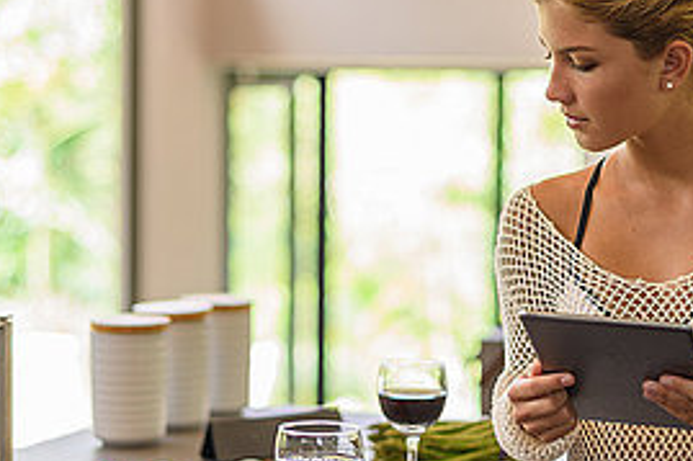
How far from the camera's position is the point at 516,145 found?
25.5ft

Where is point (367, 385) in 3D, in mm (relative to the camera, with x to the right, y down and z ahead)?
(94, 703, 8087)

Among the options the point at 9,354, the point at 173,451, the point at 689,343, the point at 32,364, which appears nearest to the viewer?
the point at 689,343

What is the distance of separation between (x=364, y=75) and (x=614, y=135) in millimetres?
5949

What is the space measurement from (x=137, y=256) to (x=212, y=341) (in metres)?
4.47

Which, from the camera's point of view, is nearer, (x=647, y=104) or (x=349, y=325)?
(x=647, y=104)

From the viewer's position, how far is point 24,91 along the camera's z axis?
7017mm

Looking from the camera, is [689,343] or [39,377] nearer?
[689,343]

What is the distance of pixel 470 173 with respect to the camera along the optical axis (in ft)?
26.0

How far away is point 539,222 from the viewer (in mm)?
2265

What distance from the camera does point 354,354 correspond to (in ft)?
26.6

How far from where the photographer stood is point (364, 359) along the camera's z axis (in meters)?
8.10

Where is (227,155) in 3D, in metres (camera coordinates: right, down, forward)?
(-0.56, -0.35, 8.34)

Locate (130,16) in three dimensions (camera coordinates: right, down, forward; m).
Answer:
(-0.94, -0.93, 7.74)

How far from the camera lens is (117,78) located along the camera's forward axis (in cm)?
769

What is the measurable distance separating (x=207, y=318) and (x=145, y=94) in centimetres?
463

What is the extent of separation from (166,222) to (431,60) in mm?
1380

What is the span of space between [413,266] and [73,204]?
1.59 meters

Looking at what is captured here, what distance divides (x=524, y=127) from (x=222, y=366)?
4595 mm

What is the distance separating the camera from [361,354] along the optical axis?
8112 millimetres

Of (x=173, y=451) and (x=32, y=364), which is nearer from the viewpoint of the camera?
(x=173, y=451)

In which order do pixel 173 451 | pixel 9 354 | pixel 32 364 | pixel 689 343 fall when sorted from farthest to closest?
1. pixel 32 364
2. pixel 173 451
3. pixel 9 354
4. pixel 689 343

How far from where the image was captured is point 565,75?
7.07 ft
